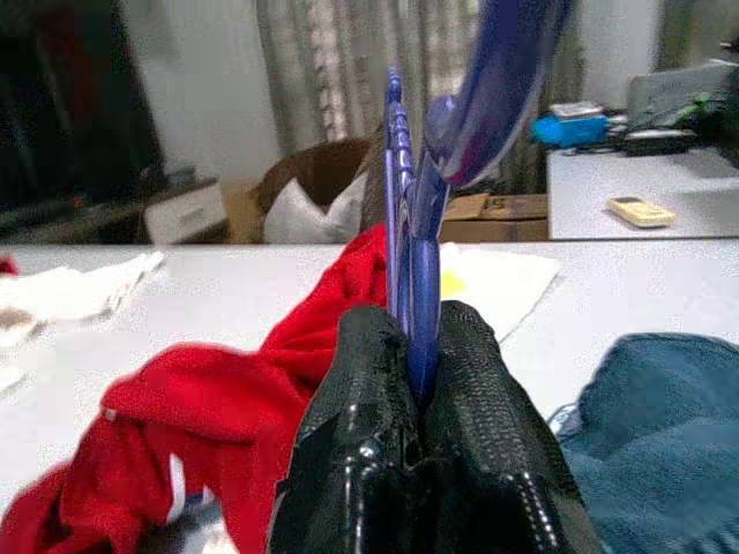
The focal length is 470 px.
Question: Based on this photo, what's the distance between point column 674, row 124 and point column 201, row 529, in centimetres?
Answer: Roughly 138.6 centimetres.

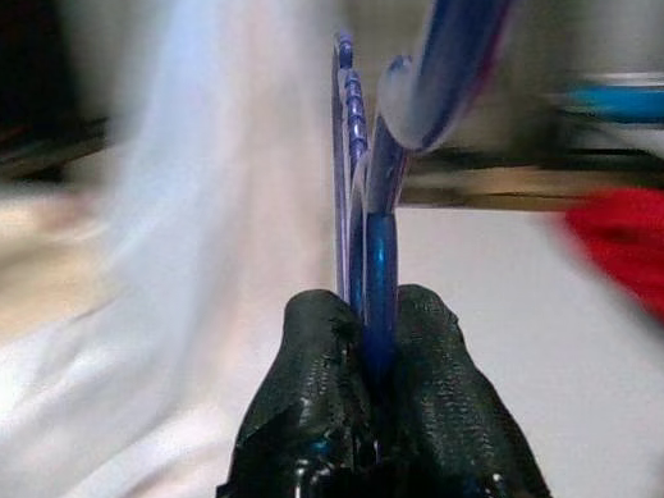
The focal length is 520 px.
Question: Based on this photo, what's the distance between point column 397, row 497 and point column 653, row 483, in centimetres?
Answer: Roughly 29.2 centimetres.

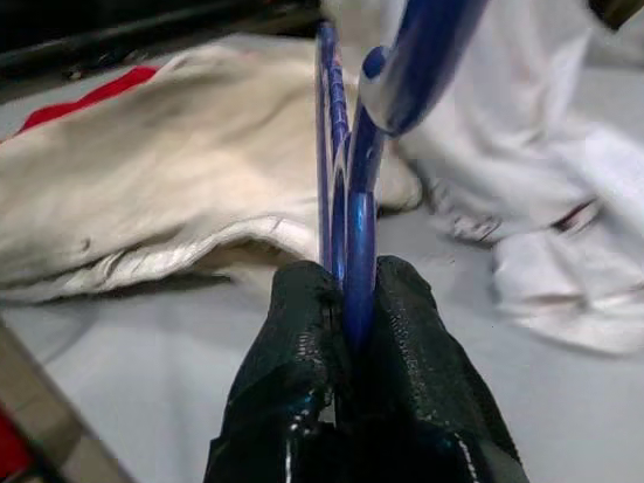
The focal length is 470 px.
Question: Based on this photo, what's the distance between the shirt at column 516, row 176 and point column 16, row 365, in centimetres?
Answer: Roughly 30.4 centimetres.

